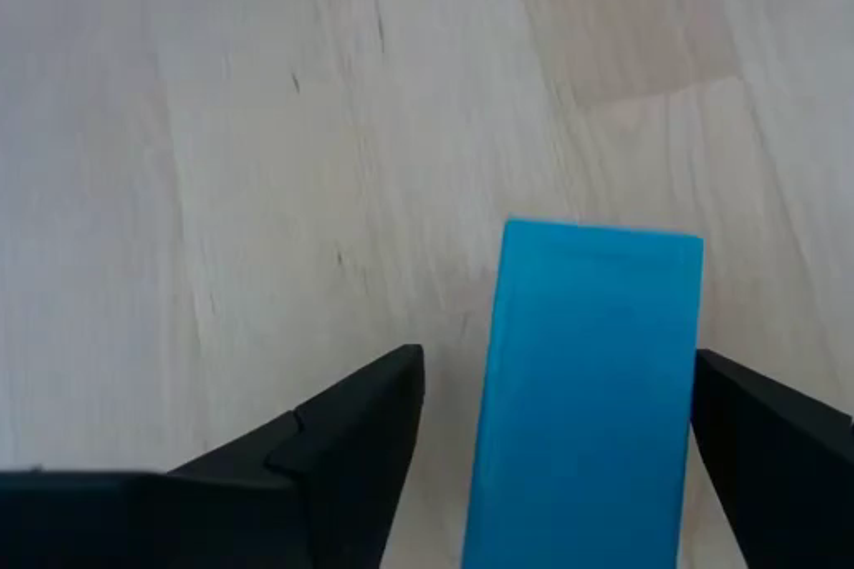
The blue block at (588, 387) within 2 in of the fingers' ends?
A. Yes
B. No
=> A. Yes
